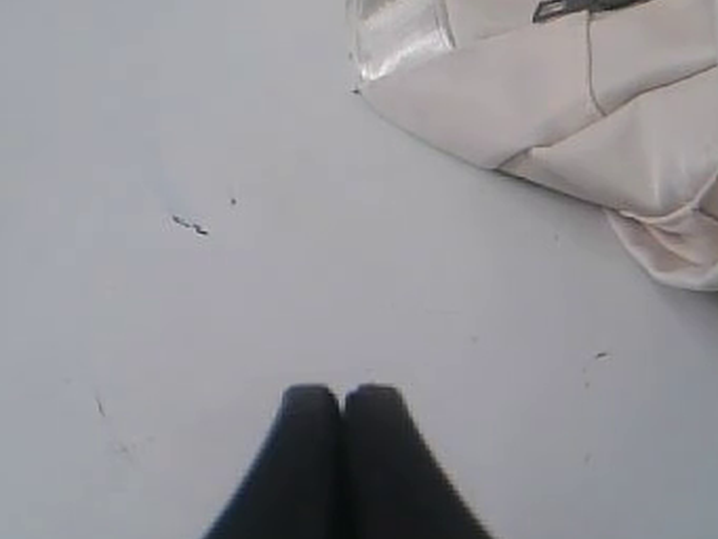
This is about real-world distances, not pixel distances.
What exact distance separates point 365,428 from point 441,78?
248 millimetres

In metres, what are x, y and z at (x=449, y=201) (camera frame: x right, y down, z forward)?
(0.029, -0.022, 0.337)

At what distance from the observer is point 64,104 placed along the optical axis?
36.9 centimetres

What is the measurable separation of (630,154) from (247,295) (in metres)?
0.117

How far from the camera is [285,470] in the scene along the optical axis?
9.5 centimetres

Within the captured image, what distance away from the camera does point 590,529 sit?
26.0cm

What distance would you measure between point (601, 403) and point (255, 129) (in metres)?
0.152

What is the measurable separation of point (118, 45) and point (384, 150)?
119mm

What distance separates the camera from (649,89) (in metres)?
0.283

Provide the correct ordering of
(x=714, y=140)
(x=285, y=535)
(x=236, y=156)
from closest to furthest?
1. (x=285, y=535)
2. (x=714, y=140)
3. (x=236, y=156)

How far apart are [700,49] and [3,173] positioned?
0.222m

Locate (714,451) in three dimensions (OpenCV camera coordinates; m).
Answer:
(0.091, 0.046, 0.276)

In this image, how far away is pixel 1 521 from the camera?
259mm

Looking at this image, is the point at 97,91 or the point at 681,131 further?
the point at 97,91

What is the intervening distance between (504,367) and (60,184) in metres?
0.158

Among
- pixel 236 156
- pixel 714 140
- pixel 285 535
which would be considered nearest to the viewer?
pixel 285 535

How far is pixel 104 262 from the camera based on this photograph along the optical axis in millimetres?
317

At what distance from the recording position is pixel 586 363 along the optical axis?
293mm

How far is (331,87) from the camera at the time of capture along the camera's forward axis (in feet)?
1.235

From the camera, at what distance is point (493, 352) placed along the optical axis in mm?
296

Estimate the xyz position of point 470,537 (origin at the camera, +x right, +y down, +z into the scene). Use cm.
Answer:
(0.9, 2.1, 8.6)

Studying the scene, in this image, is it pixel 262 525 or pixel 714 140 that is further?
pixel 714 140

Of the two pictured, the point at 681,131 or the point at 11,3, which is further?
the point at 11,3
